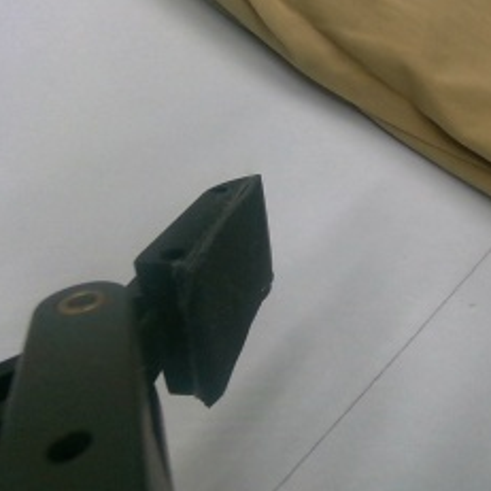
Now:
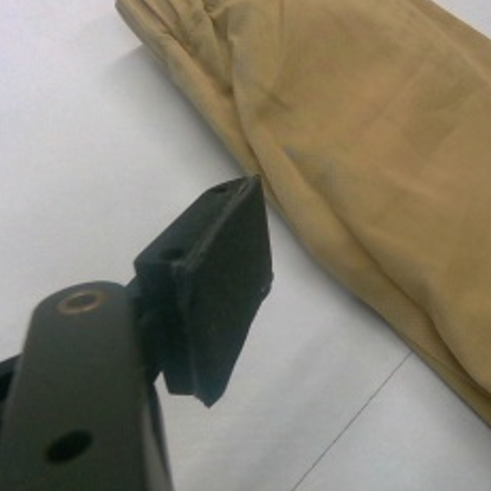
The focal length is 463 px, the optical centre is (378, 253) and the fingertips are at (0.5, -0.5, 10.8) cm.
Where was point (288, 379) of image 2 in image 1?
[287, 358]
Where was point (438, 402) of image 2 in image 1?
[443, 386]
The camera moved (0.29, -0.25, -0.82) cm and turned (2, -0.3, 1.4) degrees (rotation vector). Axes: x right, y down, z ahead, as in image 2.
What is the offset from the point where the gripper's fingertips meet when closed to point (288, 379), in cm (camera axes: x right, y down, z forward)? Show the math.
Match in image 1: (287, 358)
Lens distortion: small
Corrected for the turn = (287, 358) rotated by (-2, 0.3, -1.4) degrees = (292, 377)
Shift in x = 292 − 288 = 4 px, too small to triangulate
Estimated depth ≈ 15.5 cm
Right of the camera = (x − centre x) × depth ÷ focal length = (288 − 378) × 15.5 ÷ 463 = -3.0 cm
Down from the camera = (y − centre y) × depth ÷ focal length = (379 − 253) × 15.5 ÷ 463 = 4.2 cm
Offset = (right, down, depth) − fingertips = (-3.0, 4.2, 15.5) − (0.5, -0.5, 10.8) = (-3.5, 4.7, 4.7) cm
Between the fingers? no
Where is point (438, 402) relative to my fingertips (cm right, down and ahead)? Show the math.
Match in image 1: (443, 386)
Lens distortion: small
Corrected for the turn = (443, 386) rotated by (-2, 0.3, -1.4) degrees = (450, 402)
Shift in x = 450 − 438 = 12 px
Pixels from centre = 450 − 378 = 72 px
Depth = (focal length × move right − pixels from centre × move ahead) ÷ shift = (463 × 0.29 − 72 × (-0.82)) ÷ 12 = (134.27 − (-59.04)) ÷ 12 = 193.31 ÷ 12 = 16.1 cm
Right of the camera = (x − centre x) × depth ÷ focal length = (438 − 378) × 16.1 ÷ 463 = 2.1 cm
Down from the camera = (y − centre y) × depth ÷ focal length = (402 − 253) × 16.1 ÷ 463 = 5.2 cm
Offset = (right, down, depth) − fingertips = (2.1, 5.2, 16.1) − (0.5, -0.5, 10.8) = (1.6, 5.7, 5.3) cm
Between the fingers? no
